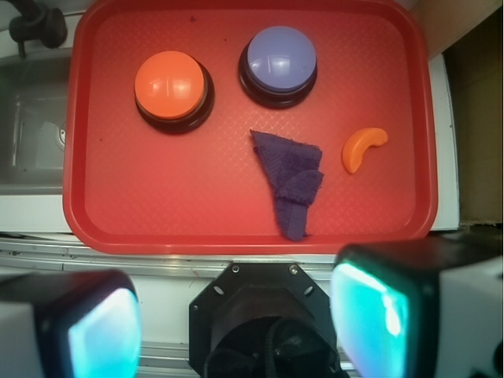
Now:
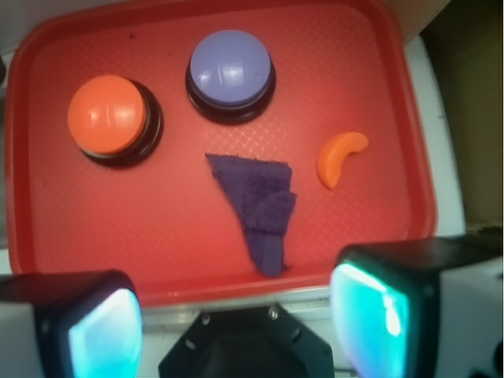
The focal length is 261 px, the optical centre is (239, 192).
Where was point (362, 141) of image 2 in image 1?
[383, 137]
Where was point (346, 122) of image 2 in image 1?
[371, 119]
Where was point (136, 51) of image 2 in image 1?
[196, 33]
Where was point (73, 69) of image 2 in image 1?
[137, 41]
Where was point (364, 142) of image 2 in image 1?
[384, 138]
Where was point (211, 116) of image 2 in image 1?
[258, 98]
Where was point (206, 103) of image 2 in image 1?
[256, 86]
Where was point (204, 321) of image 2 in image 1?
[233, 271]
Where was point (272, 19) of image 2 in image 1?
[318, 21]
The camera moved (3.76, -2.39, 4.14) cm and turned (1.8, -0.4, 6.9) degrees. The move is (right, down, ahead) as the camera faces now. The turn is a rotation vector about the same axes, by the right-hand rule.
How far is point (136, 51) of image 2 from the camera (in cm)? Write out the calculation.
Match in image 1: (196, 33)
Lens distortion: too large to triangulate
Depth: about 26.6 cm
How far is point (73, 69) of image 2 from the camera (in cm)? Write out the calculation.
Match in image 1: (137, 41)
Lens distortion: too large to triangulate
Depth: about 26.6 cm
